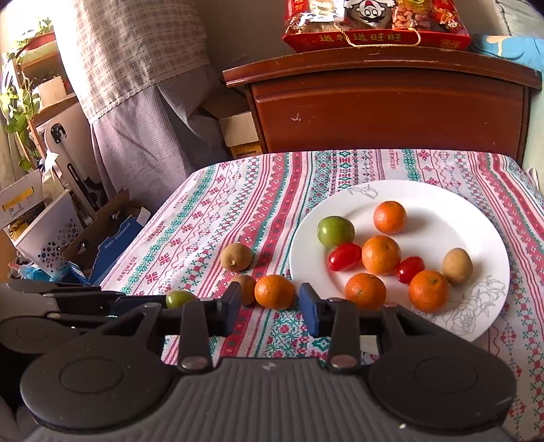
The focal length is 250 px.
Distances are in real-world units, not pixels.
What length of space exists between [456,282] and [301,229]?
0.15m

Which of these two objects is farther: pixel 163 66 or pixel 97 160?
pixel 97 160

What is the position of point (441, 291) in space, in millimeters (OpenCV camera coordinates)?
(118, 43, 140)

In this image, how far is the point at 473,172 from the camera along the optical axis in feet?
0.87

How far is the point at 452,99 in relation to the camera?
0.25 m

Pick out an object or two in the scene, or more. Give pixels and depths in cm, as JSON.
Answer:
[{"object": "plate", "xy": [401, 194], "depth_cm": 25.5}, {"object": "worktop", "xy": [238, 204], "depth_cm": 34.0}, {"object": "mandarin", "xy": [274, 291], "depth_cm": 18.6}, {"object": "cabinet", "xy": [391, 109], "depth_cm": 29.6}]

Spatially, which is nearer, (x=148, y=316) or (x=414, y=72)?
(x=148, y=316)

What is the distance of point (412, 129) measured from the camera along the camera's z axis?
303 mm

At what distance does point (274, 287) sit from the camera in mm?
187

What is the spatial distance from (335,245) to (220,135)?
0.46 metres

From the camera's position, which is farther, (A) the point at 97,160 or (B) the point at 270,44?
(B) the point at 270,44

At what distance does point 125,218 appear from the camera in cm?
59.6

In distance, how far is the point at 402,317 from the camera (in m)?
0.08

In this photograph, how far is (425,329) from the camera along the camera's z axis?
0.07 metres

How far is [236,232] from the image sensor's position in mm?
284

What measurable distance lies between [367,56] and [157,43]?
445 millimetres

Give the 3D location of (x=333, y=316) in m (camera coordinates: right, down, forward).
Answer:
(0.026, 0.035, 0.094)

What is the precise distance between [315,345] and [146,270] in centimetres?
21.3
